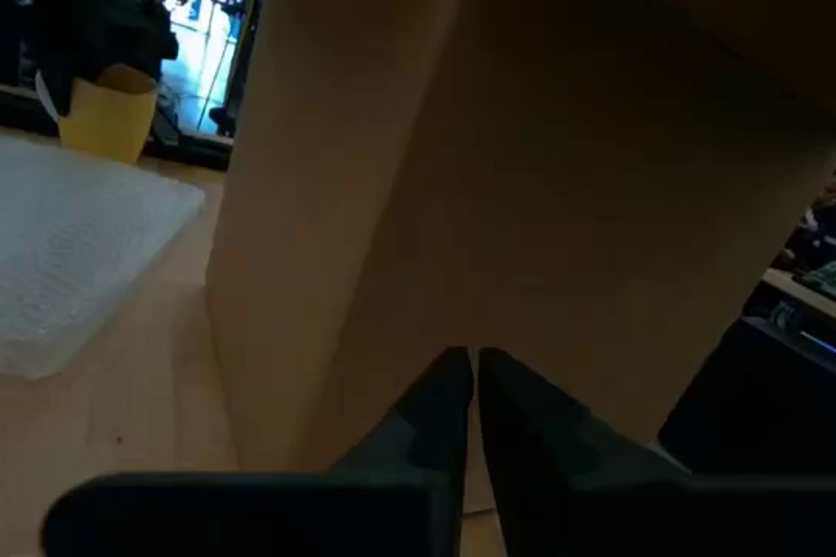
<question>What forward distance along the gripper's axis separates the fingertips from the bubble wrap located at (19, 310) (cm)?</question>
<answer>The approach-axis offset between the TCP and the bubble wrap located at (19, 310) is 20.6 cm.</answer>
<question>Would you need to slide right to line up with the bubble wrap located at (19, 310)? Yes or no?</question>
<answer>no</answer>
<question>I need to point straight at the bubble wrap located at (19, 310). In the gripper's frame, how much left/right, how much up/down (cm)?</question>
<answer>Aligning the claw with the bubble wrap located at (19, 310) in the gripper frame takes 27.8 cm to the left and 7.9 cm down.</answer>
